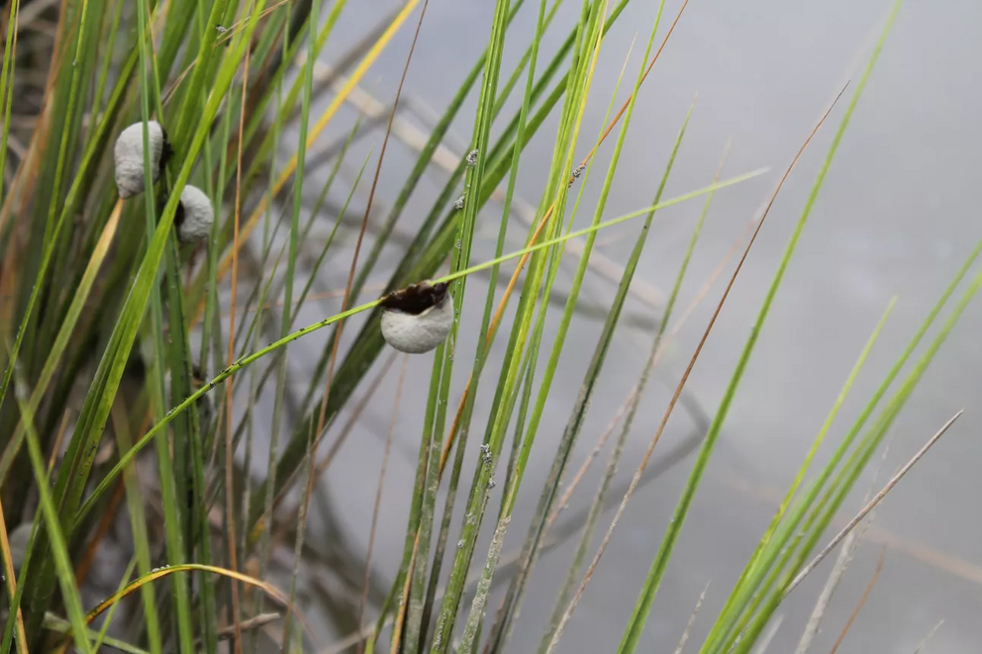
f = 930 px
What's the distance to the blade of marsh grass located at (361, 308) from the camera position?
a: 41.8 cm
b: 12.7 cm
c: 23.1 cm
c: 23.1 cm

